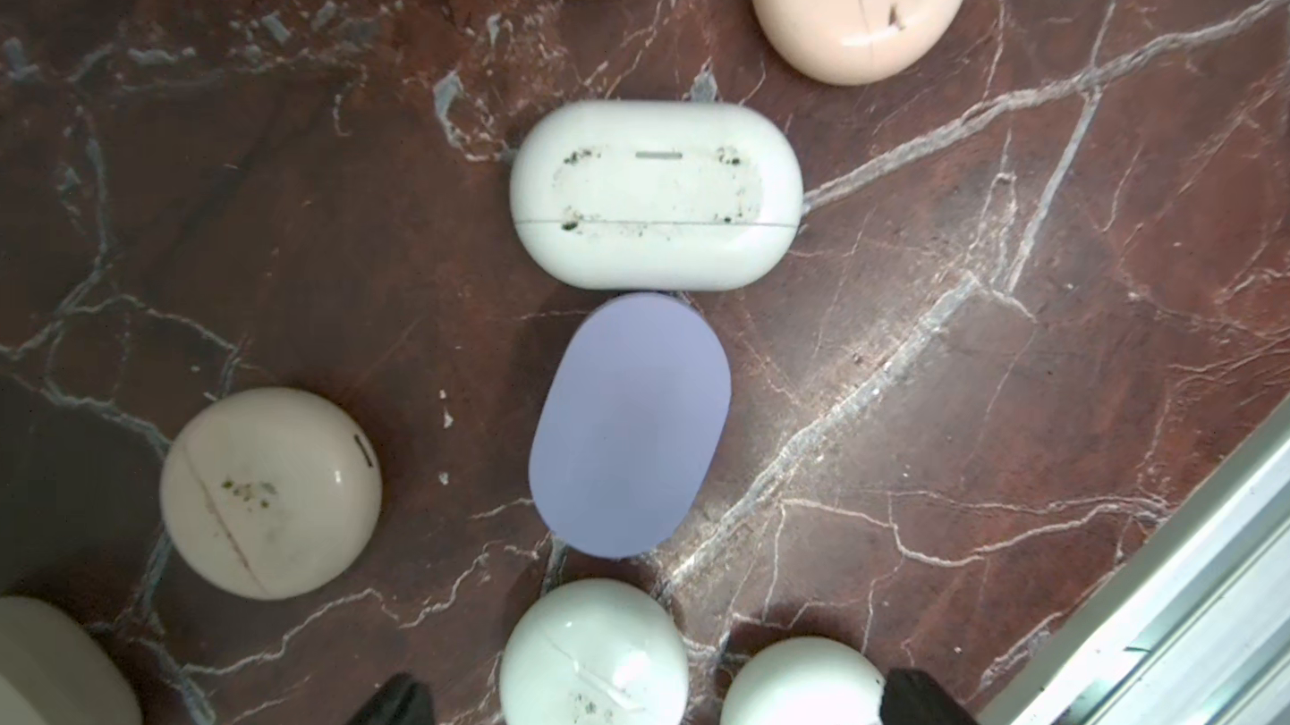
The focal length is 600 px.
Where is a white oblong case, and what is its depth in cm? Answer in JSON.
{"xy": [656, 194], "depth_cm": 13.1}
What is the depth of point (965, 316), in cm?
16.1
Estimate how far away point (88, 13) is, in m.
0.14
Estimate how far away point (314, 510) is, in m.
0.14
